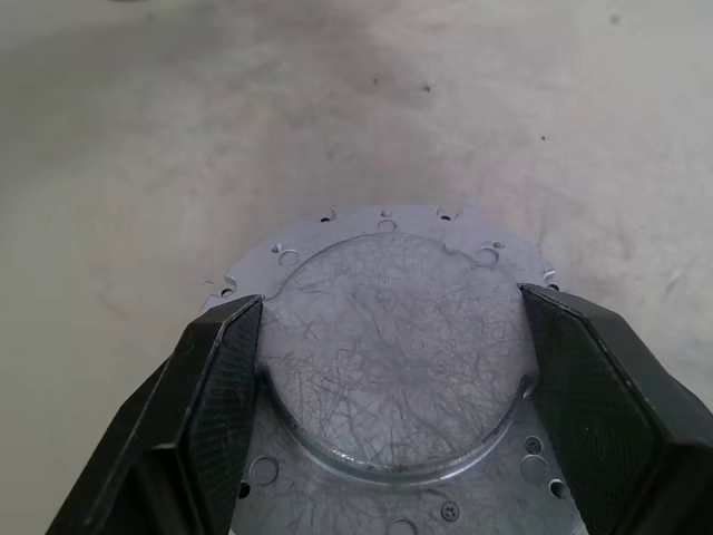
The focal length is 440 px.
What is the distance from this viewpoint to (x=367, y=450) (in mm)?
81

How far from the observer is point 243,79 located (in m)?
0.20

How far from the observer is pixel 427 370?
90mm

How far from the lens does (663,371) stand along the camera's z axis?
0.06 meters

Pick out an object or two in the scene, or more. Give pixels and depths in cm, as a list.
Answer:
- flat grey lid (401, 334): 9.5 cm

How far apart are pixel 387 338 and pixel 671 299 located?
0.10 m

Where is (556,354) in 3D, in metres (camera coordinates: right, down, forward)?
(0.038, 0.016, 0.082)

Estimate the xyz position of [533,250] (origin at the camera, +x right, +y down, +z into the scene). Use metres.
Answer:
(0.047, -0.005, 0.113)

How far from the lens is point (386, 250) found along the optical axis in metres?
0.11

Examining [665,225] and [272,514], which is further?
[665,225]

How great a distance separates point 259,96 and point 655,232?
16.7 centimetres

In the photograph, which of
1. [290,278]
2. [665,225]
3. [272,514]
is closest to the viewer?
[272,514]

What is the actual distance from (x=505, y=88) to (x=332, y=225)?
0.13 metres

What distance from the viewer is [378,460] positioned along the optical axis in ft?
0.26

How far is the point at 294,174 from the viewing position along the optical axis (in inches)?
6.77

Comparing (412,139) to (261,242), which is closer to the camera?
(261,242)

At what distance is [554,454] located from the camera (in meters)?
0.08

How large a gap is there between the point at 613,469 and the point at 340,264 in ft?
0.22
